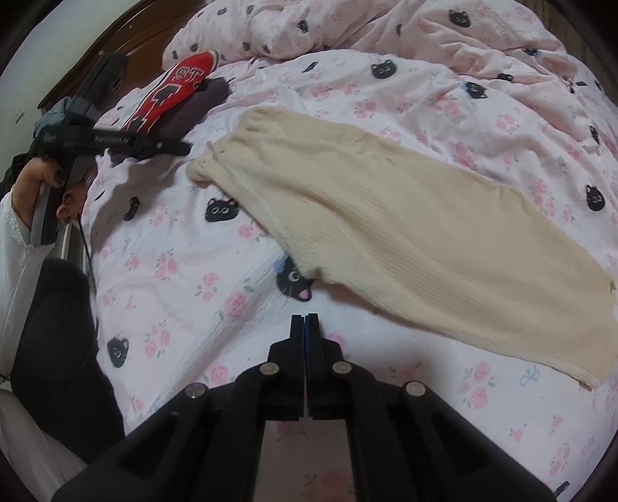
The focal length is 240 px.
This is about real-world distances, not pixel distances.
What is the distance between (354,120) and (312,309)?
21.0cm

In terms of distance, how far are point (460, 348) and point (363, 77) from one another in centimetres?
29.9

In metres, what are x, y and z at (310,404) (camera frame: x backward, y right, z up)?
(-0.066, 0.002, -0.047)

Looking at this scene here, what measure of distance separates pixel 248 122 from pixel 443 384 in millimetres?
273

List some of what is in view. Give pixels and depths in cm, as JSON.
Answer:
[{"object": "pink cat-print bedspread", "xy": [185, 301], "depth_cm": 14.7}, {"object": "cream ribbed garment", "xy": [406, 231], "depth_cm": 13.0}]

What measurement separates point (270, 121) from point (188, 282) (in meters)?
0.167

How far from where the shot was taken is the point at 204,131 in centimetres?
28.6

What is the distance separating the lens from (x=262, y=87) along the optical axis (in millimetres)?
341

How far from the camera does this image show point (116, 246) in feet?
0.664

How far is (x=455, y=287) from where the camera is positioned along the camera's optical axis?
112mm

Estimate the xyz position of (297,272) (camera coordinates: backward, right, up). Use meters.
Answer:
(-0.141, -0.003, -0.008)

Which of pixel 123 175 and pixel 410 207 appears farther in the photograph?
pixel 123 175

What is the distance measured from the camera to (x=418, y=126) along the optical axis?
0.630 ft

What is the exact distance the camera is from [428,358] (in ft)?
0.343

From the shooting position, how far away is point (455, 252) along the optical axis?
0.391 feet

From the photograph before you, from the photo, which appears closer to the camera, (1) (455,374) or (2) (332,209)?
(1) (455,374)

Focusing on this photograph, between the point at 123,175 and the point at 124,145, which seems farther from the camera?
the point at 123,175

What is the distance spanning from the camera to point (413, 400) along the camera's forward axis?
5.8 centimetres
